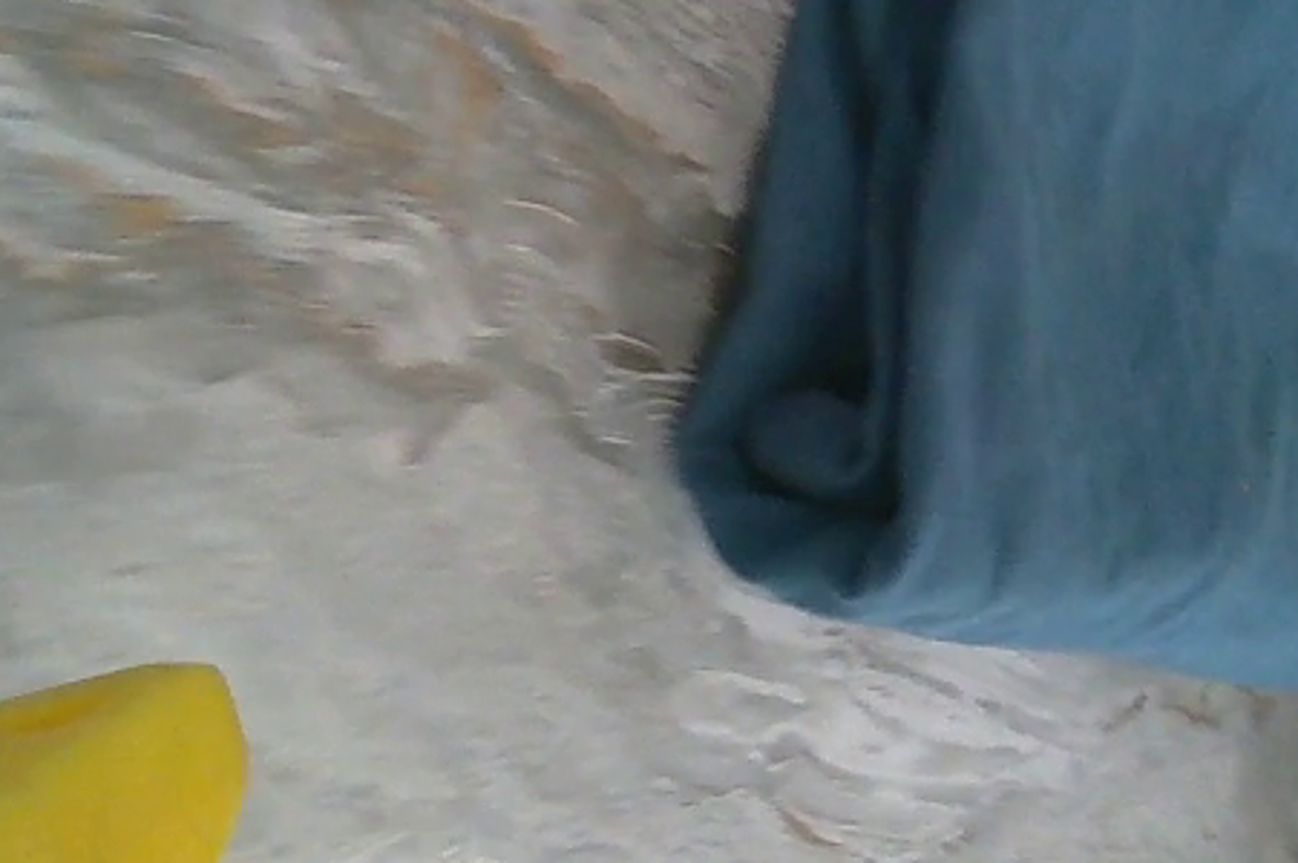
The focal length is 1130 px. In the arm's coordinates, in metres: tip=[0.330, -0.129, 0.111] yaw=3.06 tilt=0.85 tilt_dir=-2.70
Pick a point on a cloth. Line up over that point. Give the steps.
Cloth: at (1031, 389)
Going straight down, the gripper lands at: (333, 523)
Error right in the image: about 0.102 m
Error up in the image: about 0.014 m
Image right, in the arm's axes = (cos(yaw), sin(yaw)) = (cos(3.06), sin(3.06)) = (-0.997, 0.082)
Image up, in the arm's axes = (-sin(yaw), cos(yaw)) = (-0.082, -0.997)
Move = error right * image right + error up * image up = 0.102 * (-0.997, 0.082) + 0.014 * (-0.082, -0.997) = (-0.103, -0.006) m
New position = tip + move = (0.330, -0.129) + (-0.103, -0.006) = (0.227, -0.135) m
Distance to move = sqrt((-0.103)^2 + (-0.006)^2) = 0.103 m
Lined up already (within 0.02 m)? 0.103 >= 0.02, so no
